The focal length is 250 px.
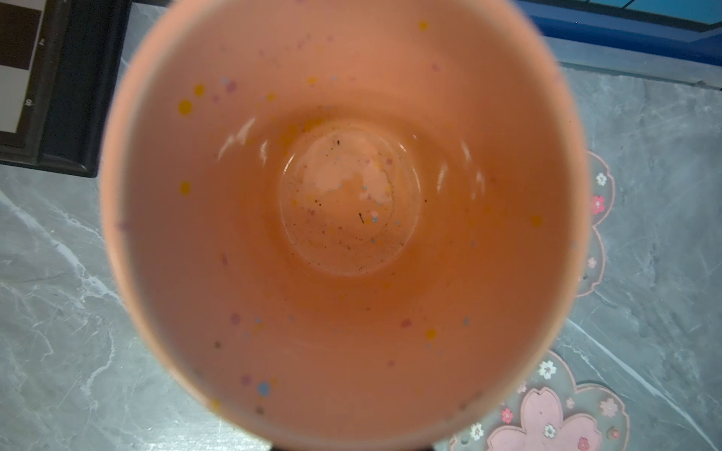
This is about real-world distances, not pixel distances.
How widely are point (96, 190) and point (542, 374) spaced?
372 millimetres

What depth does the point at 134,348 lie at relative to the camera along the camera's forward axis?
182 mm

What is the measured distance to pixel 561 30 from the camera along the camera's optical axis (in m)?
0.245

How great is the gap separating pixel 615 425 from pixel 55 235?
0.459 meters

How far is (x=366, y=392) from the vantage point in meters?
0.071

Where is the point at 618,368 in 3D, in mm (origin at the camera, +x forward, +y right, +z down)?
(217, 227, 121)

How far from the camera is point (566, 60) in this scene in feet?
0.769

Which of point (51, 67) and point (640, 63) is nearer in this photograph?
point (51, 67)

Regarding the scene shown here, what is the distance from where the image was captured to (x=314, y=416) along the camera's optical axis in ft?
0.207

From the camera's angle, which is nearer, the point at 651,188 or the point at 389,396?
the point at 389,396

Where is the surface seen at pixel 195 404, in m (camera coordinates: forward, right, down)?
(0.183, -0.113, 0.126)

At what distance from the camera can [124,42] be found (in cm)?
19.1

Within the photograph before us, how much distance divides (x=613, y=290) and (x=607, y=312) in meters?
0.018

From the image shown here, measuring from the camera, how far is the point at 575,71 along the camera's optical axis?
0.230 meters

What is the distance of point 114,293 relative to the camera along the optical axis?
0.182 m

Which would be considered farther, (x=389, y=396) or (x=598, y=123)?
(x=598, y=123)

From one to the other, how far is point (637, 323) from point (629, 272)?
0.135 feet
